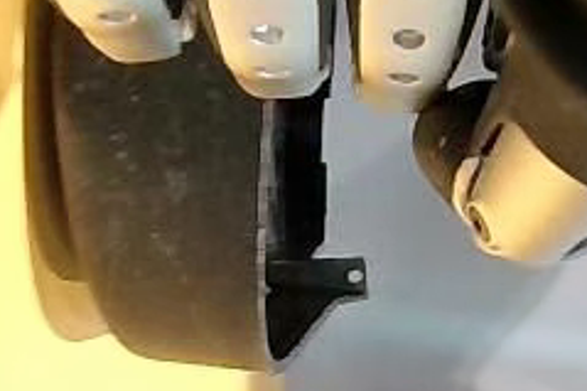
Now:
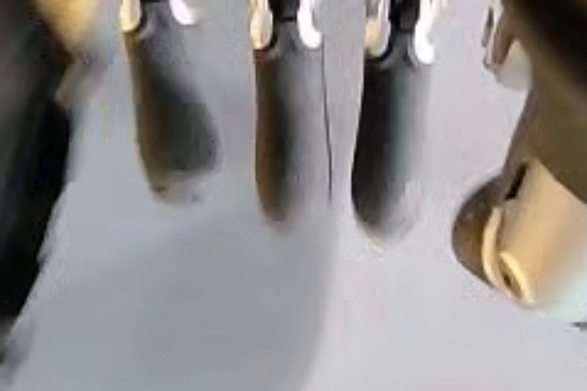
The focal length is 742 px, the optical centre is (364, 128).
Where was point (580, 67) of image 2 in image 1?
on the gripper
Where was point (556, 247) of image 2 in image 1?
on the gripper
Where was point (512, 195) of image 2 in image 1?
on the gripper
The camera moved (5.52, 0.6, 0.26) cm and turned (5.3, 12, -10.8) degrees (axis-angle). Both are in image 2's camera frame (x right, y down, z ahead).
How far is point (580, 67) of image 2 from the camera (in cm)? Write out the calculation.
Match in image 1: it moves with the camera, so can't triangulate
Depth by eye: about 6.9 cm
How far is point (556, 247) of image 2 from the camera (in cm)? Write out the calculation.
Match in image 1: it moves with the camera, so can't triangulate
Depth by eye: about 9.6 cm
